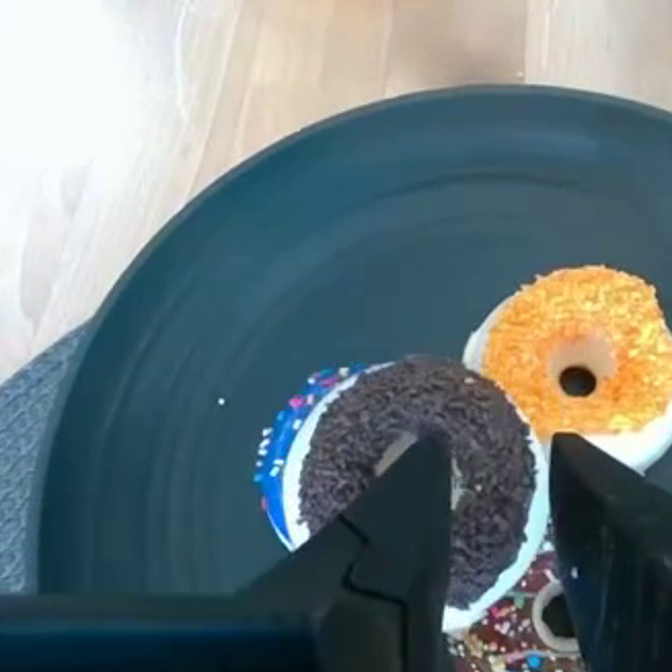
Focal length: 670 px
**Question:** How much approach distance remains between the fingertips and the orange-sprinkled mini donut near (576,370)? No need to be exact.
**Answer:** Approximately 4 cm.

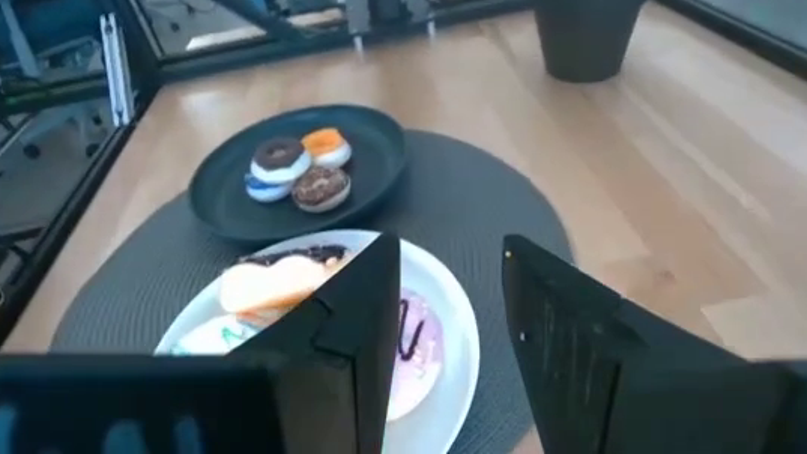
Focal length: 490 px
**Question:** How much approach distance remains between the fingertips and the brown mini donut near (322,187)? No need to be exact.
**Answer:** Approximately 28 cm.

